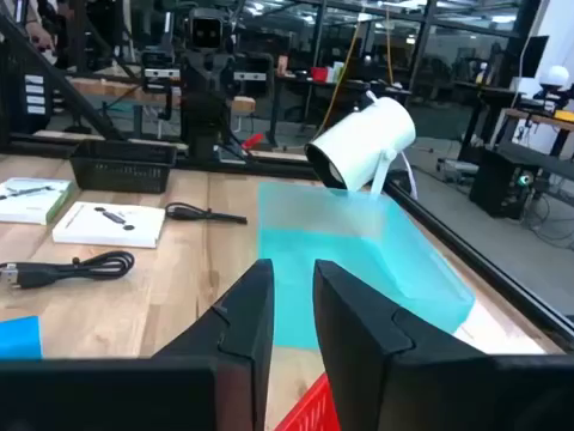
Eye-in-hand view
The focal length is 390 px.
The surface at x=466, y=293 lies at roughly 34.9 cm from the camera.
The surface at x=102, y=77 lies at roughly 170.4 cm from the camera.
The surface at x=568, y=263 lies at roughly 275.6 cm from the camera.
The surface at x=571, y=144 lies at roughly 311.6 cm from the camera.
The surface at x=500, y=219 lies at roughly 330.4 cm from the camera.
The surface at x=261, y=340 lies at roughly 6.6 cm from the camera.
